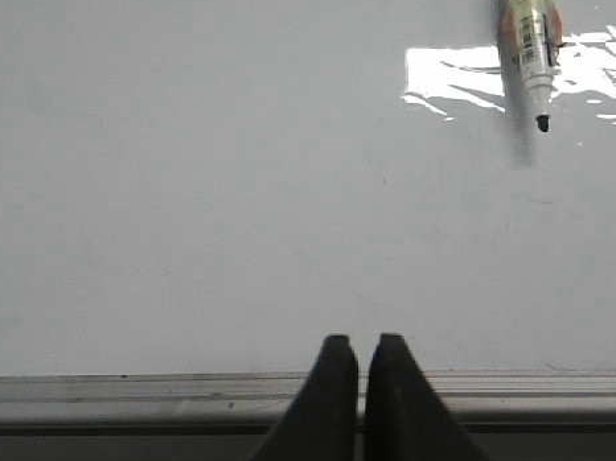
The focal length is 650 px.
The gap from the gripper tips to the marker is around 244 millimeters.
